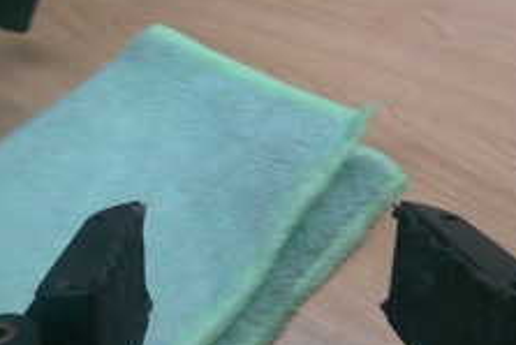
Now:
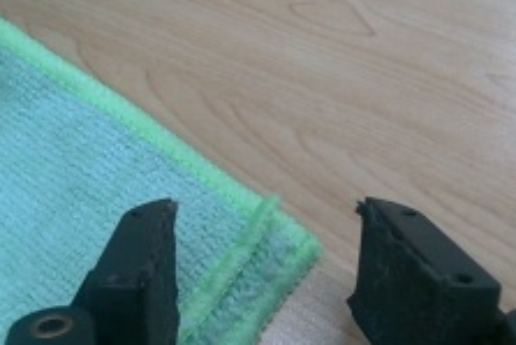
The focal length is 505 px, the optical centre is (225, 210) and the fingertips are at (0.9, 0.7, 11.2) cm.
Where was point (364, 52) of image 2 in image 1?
[440, 50]
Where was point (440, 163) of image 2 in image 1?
[504, 124]
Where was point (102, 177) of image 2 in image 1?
[247, 125]
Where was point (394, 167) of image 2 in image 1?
[467, 128]
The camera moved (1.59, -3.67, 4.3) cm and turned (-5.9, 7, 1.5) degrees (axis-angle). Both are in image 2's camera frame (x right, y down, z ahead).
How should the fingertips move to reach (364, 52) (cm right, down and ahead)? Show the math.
Match in image 1: (440, 50)
Lens distortion: small
With the camera's turn undone = (440, 50) rotated by (5.9, -7, -1.5) degrees = (372, -6)
Parallax in y = -6 - 52 = -58 px
Pixels from centre = -6 - 210 = -216 px
Depth = (focal length * move down - pixels from centre * move ahead) / parallax = (505 * (-3.67) - (-216) * 4.3) / (-58) = (-1853.35 - (-928.8)) / (-58) = -924.55 / (-58) = 15.9 cm
Right of the camera = (x - centre x) * depth / focal length = (364 - 225) * 15.9 / 505 = 4.4 cm
Down from the camera = (y - centre y) * depth / focal length = (52 - 210) * 15.9 / 505 = -5.0 cm
Offset = (right, down, depth) - fingertips = (4.4, -5.0, 15.9) - (0.9, 0.7, 11.2) = (3.5, -5.7, 4.7) cm
Between the fingers? no
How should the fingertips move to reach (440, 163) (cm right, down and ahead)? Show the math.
Match in image 1: (504, 124)
Lens distortion: small
With the camera's turn undone = (504, 124) rotated by (5.9, -7, -1.5) degrees = (431, 70)
Parallax in y = 70 - 163 = -93 px
Pixels from centre = 70 - 210 = -140 px
Depth = (focal length * move down - pixels from centre * move ahead) / parallax = (505 * (-3.67) - (-140) * 4.3) / (-93) = (-1853.35 - (-602)) / (-93) = -1251.35 / (-93) = 13.5 cm
Right of the camera = (x - centre x) * depth / focal length = (440 - 225) * 13.5 / 505 = 5.7 cm
Down from the camera = (y - centre y) * depth / focal length = (163 - 210) * 13.5 / 505 = -1.3 cm
Offset = (right, down, depth) - fingertips = (5.7, -1.3, 13.5) - (0.9, 0.7, 11.2) = (4.8, -2.0, 2.3) cm
Between the fingers? no
